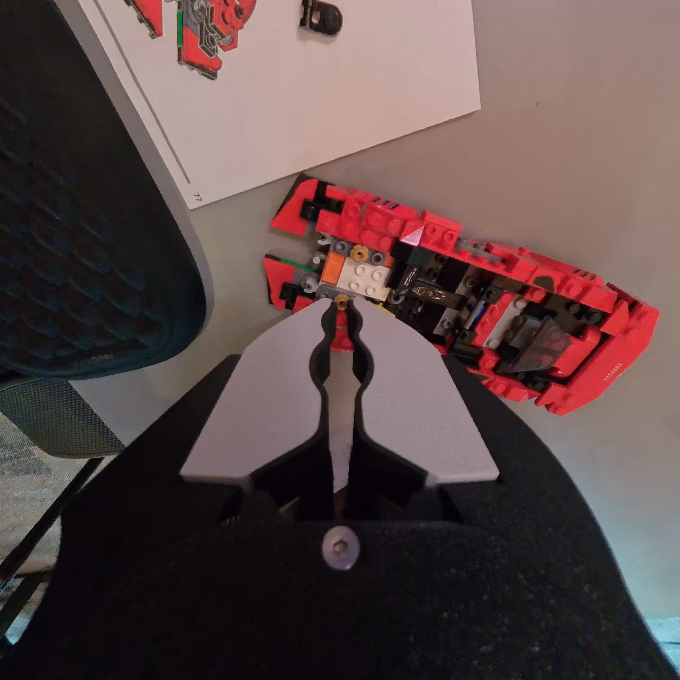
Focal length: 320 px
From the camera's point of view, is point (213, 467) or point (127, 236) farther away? Point (127, 236).
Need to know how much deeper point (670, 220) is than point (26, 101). 30 mm.
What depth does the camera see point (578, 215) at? 140 mm.
